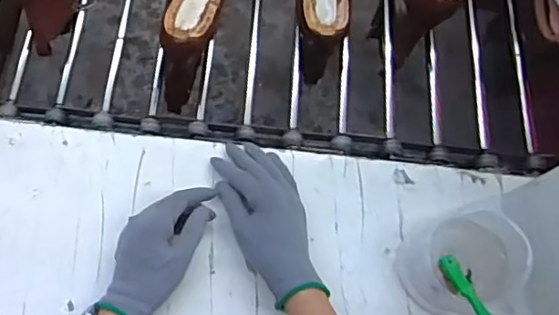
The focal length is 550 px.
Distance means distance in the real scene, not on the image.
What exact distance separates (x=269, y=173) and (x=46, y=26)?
338 millimetres

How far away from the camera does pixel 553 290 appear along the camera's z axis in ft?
1.819

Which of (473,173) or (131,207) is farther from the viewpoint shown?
(473,173)

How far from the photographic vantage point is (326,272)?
594 mm

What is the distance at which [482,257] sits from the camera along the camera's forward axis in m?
0.609

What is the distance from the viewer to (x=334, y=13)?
701 mm

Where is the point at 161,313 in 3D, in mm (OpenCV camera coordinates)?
(-120, 157, 542)

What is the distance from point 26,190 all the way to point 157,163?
145 millimetres

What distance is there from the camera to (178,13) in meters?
0.636

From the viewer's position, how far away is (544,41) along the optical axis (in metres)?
0.770

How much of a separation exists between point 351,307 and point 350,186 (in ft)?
0.422

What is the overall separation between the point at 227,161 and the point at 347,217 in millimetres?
143

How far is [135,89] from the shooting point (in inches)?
32.75

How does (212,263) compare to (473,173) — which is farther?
(473,173)

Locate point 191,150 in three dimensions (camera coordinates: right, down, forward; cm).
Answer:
(-10.1, -0.8, 61.0)

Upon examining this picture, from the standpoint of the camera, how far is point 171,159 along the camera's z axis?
0.601 m

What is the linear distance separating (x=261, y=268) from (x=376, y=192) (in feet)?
0.545

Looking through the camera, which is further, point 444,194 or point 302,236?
point 444,194

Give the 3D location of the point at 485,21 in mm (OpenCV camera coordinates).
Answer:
(284, -195, 856)

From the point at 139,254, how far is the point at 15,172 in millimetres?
186

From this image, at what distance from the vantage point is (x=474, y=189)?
2.176 ft
